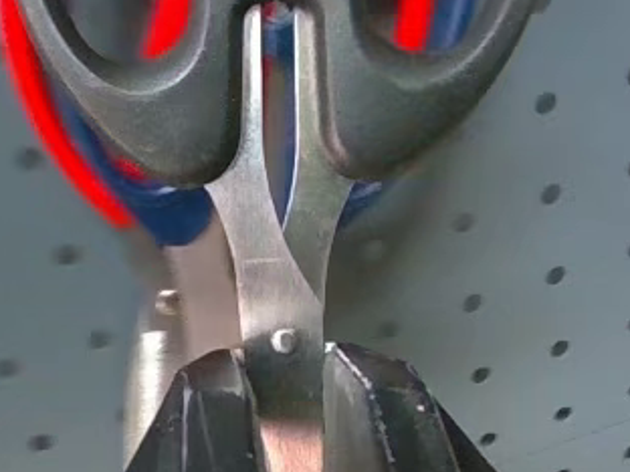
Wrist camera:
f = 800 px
Say the depth of the black scissors near (271, 3).
Maybe 3.8in.

Say the depth of the surface at (271, 224).
Maybe 3.9in.

Say the depth of the surface at (483, 362).
Maybe 9.1in.

